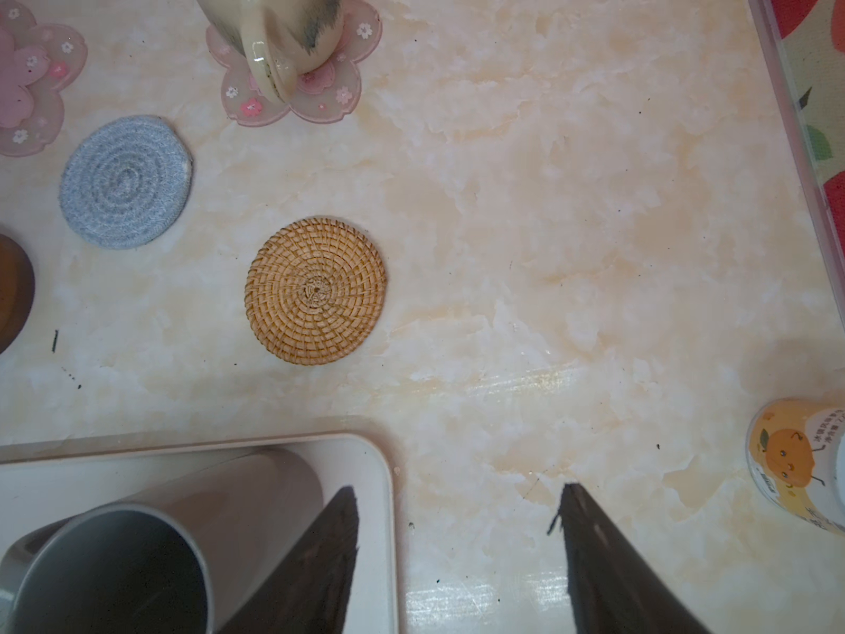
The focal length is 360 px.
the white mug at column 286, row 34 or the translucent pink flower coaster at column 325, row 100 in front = white mug
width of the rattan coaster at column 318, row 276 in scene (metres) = 0.107
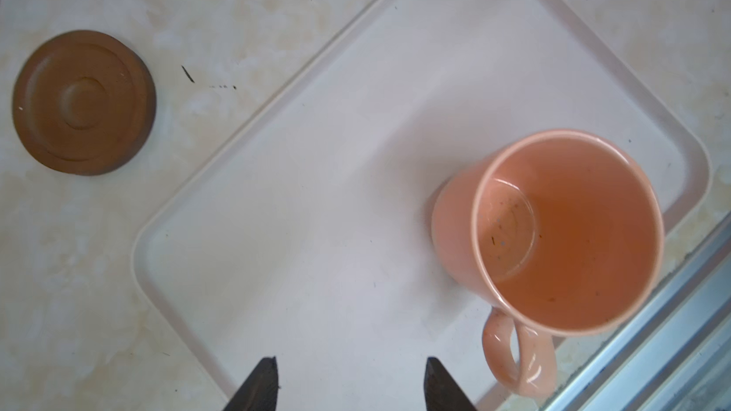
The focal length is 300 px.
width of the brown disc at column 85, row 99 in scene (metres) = 0.112
